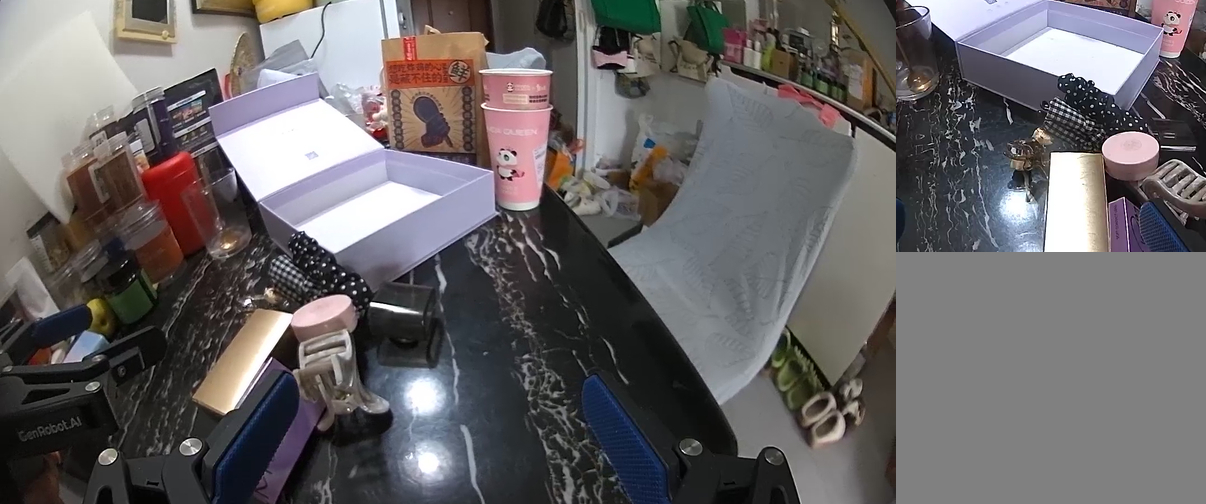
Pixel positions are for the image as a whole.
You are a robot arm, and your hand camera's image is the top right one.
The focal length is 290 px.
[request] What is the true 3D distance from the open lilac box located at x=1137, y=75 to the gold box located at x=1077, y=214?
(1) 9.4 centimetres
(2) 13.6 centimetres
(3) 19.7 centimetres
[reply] (3) 19.7 centimetres
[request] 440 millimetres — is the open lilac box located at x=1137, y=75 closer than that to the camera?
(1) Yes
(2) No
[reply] (1) Yes
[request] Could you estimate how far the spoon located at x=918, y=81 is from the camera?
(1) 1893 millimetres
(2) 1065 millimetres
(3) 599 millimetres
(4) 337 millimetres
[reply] (4) 337 millimetres
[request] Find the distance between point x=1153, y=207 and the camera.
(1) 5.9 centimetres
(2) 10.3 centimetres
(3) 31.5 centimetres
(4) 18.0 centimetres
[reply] (2) 10.3 centimetres
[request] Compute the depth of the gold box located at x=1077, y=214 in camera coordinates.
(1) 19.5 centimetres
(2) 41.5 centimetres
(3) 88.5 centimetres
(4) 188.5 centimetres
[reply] (1) 19.5 centimetres
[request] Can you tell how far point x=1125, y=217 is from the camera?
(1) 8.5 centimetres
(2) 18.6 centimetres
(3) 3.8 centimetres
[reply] (2) 18.6 centimetres
